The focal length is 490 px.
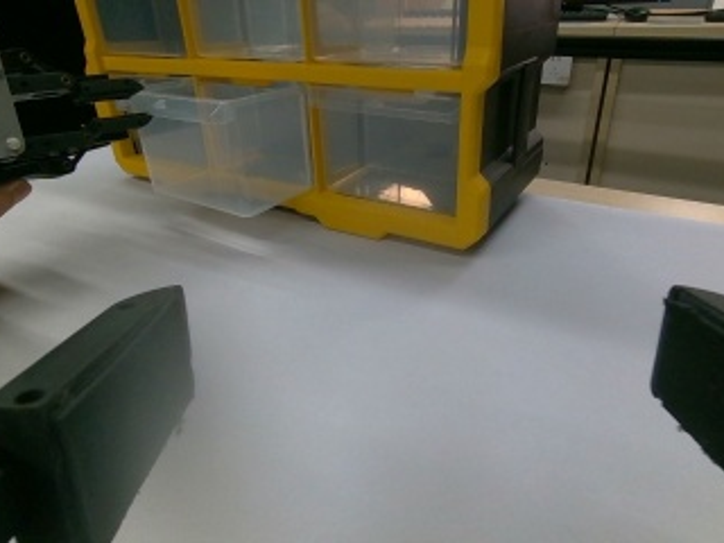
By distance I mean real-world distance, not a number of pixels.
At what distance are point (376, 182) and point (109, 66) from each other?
0.29 meters

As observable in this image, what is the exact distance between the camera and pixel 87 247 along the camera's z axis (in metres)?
0.38

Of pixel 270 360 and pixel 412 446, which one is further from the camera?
pixel 270 360

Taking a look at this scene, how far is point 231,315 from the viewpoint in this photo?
0.950 feet

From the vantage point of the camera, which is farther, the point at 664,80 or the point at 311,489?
the point at 664,80

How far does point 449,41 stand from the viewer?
0.29 m

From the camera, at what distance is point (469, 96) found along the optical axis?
0.28m

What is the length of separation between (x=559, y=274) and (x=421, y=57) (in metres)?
0.16

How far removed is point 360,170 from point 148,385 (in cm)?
30.3

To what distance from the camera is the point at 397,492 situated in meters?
0.18

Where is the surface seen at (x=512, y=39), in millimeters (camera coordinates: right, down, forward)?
(90, -139, 290)

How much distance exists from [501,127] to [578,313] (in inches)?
5.47

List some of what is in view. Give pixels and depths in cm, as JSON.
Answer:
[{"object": "drawer", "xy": [227, 145], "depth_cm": 31.0}]

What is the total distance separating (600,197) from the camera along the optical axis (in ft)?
1.47

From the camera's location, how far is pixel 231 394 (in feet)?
0.76

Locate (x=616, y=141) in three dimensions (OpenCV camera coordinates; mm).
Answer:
(653, -334, 1234)

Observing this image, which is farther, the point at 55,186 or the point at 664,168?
the point at 664,168

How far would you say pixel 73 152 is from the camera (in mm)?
313
